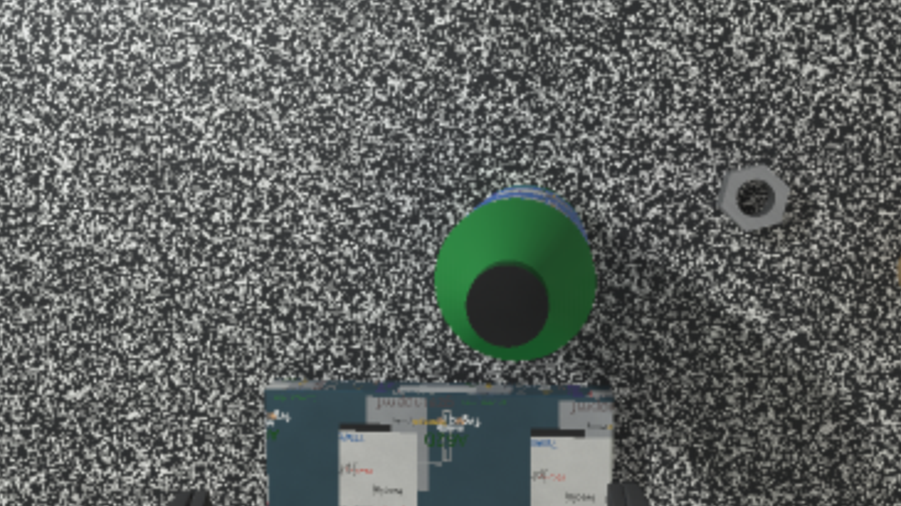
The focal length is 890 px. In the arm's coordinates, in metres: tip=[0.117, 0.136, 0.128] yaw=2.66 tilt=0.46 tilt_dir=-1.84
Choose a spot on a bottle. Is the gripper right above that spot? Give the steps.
Bottle: at (517, 287)
Where the gripper would land: (494, 288)
Gap right in the picture ≈ 0.008 m
Gap up in the picture ≈ 0.000 m
Picture right, in the arm's axes = (cos(yaw), sin(yaw)) = (cos(2.66), sin(2.66)) = (-0.886, 0.463)
Picture up, in the arm's axes = (-sin(yaw), cos(yaw)) = (-0.463, -0.886)
Move = gap right * picture right + gap up * picture up = 0.008 * (-0.886, 0.463) + 0.000 * (-0.463, -0.886) = (-0.007, 0.004) m
Goal = tip + move = (0.117, 0.136) + (-0.007, 0.004) = (0.110, 0.140) m
Length of the move = sqrt((-0.007)^2 + 0.004^2) = 0.008 m
Lined up (within 0.02 m)? 0.008 < 0.02, so yes
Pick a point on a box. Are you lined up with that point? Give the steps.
Box: at (440, 467)
Where the gripper would land: (494, 288)
Gap right in the picture ≈ -0.043 m
Gap up in the picture ≈ -0.129 m
Picture right, in the arm's axes = (cos(yaw), sin(yaw)) = (cos(2.66), sin(2.66)) = (-0.886, 0.463)
Picture up, in the arm's axes = (-sin(yaw), cos(yaw)) = (-0.463, -0.886)
Move = gap right * picture right + gap up * picture up = -0.043 * (-0.886, 0.463) + (-0.129) * (-0.463, -0.886) = (0.098, 0.094) m
Goal = tip + move = (0.117, 0.136) + (0.098, 0.094) = (0.215, 0.230) m
Length of the move = sqrt(0.098^2 + 0.094^2) = 0.136 m
Lined up (within 0.02 m)? 0.136 >= 0.02, so no
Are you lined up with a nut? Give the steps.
Nut: at (771, 206)
Where the gripper would land: (494, 288)
Gap right in the picture ≈ 0.135 m
Gap up in the picture ≈ 0.015 m
Picture right, in the arm's axes = (cos(yaw), sin(yaw)) = (cos(2.66), sin(2.66)) = (-0.886, 0.463)
Picture up, in the arm's axes = (-sin(yaw), cos(yaw)) = (-0.463, -0.886)
Move = gap right * picture right + gap up * picture up = 0.135 * (-0.886, 0.463) + 0.015 * (-0.463, -0.886) = (-0.127, 0.049) m
Goal = tip + move = (0.117, 0.136) + (-0.127, 0.049) = (-0.010, 0.185) m
Length of the move = sqrt((-0.127)^2 + 0.049^2) = 0.136 m
Lined up (within 0.02 m)? 0.136 >= 0.02, so no
